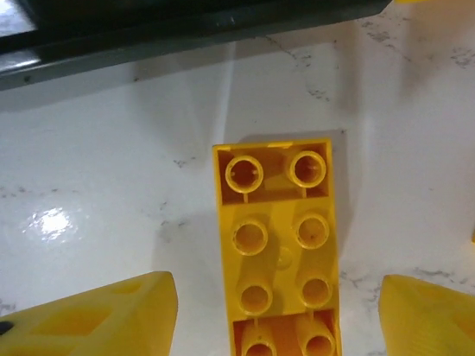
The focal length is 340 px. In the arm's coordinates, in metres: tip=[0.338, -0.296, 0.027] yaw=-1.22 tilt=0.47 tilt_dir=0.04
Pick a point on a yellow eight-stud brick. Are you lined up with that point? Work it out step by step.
Yellow eight-stud brick: pixel (278, 252)
Going straight down, the gripper lands at: (278, 291)
Error right in the image ≈ -0.001 m
Error up in the image ≈ 0.012 m
Image right, in the arm's axes = (cos(yaw), sin(yaw)) = (cos(-1.22), sin(-1.22)) = (0.344, -0.939)
Image up, in the arm's axes = (-sin(yaw), cos(yaw)) = (0.939, 0.344)
Move = error right × image right + error up × image up = -0.001 × (0.344, -0.939) + 0.012 × (0.939, 0.344) = (0.011, 0.005) m
Goal = tip + move = (0.338, -0.296) + (0.011, 0.005) = (0.349, -0.291) m
Length of the move = √(0.011² + 0.005²) = 0.012 m
Lined up (within 0.02 m)? 0.012 < 0.02, so yes
